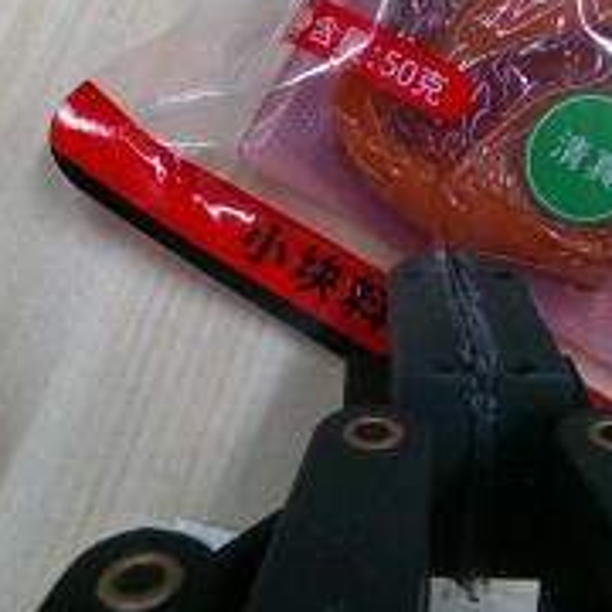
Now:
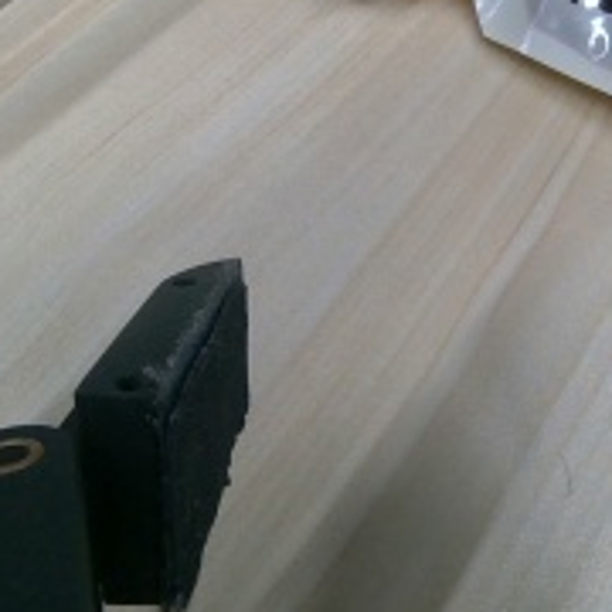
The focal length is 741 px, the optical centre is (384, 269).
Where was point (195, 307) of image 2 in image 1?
on the gripper
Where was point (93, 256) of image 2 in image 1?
out of view
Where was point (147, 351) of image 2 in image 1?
on the gripper
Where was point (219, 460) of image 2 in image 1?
on the gripper
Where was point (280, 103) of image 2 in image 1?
out of view
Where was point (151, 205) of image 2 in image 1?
out of view
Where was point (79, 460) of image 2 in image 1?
on the gripper
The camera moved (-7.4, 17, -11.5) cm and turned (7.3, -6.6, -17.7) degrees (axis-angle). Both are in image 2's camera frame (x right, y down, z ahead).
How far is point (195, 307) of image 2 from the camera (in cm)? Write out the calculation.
Same point in image 1: it moves with the camera, so can't triangulate
Estimated depth ≈ 8.2 cm
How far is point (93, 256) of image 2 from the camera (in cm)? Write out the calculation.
Same point in image 1: out of view, so can't triangulate
Estimated depth ≈ 14.2 cm
